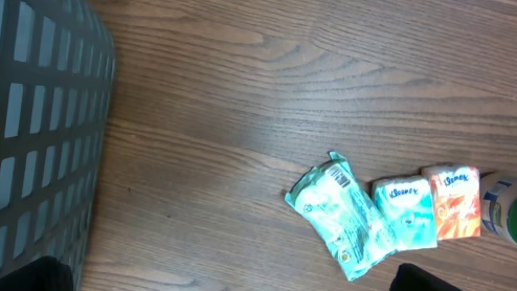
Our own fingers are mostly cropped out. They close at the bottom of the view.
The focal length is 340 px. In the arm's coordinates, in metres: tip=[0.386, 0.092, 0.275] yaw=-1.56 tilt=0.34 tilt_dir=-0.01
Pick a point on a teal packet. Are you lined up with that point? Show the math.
Teal packet: pixel (328, 198)
Going straight down, the gripper lands at: (225, 158)
Error right in the picture ≈ 0.108 m
Error up in the picture ≈ -0.038 m
Picture right, in the arm's axes = (cos(yaw), sin(yaw)) = (cos(-1.56), sin(-1.56)) = (0.011, -1.000)
Picture up, in the arm's axes = (-sin(yaw), cos(yaw)) = (1.000, 0.011)
Move = error right × picture right + error up × picture up = 0.108 × (0.011, -1.000) + (-0.038) × (1.000, 0.011) = (-0.037, -0.108) m
Goal = tip + move = (0.386, 0.092) + (-0.037, -0.108) = (0.349, -0.016) m
Distance to move = √((-0.037)² + (-0.108)²) = 0.114 m
Lined up (within 0.02 m)? 0.114 ≥ 0.02, so no
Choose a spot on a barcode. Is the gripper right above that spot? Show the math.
Barcode: pixel (335, 172)
Going straight down, the gripper lands at: (225, 158)
Error right in the picture ≈ 0.115 m
Error up in the picture ≈ -0.011 m
Picture right, in the arm's axes = (cos(yaw), sin(yaw)) = (cos(-1.56), sin(-1.56)) = (0.011, -1.000)
Picture up, in the arm's axes = (-sin(yaw), cos(yaw)) = (1.000, 0.011)
Move = error right × picture right + error up × picture up = 0.115 × (0.011, -1.000) + (-0.011) × (1.000, 0.011) = (-0.010, -0.115) m
Goal = tip + move = (0.386, 0.092) + (-0.010, -0.115) = (0.376, -0.023) m
Distance to move = √((-0.010)² + (-0.115)²) = 0.115 m
Lined up (within 0.02 m)? 0.115 ≥ 0.02, so no
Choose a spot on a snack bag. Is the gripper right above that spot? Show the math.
Snack bag: pixel (453, 178)
Going straight down, the gripper lands at: (225, 158)
Error right in the picture ≈ 0.237 m
Error up in the picture ≈ -0.016 m
Picture right, in the arm's axes = (cos(yaw), sin(yaw)) = (cos(-1.56), sin(-1.56)) = (0.011, -1.000)
Picture up, in the arm's axes = (-sin(yaw), cos(yaw)) = (1.000, 0.011)
Move = error right × picture right + error up × picture up = 0.237 × (0.011, -1.000) + (-0.016) × (1.000, 0.011) = (-0.013, -0.237) m
Goal = tip + move = (0.386, 0.092) + (-0.013, -0.237) = (0.373, -0.145) m
Distance to move = √((-0.013)² + (-0.237)²) = 0.237 m
Lined up (within 0.02 m)? 0.237 ≥ 0.02, so no
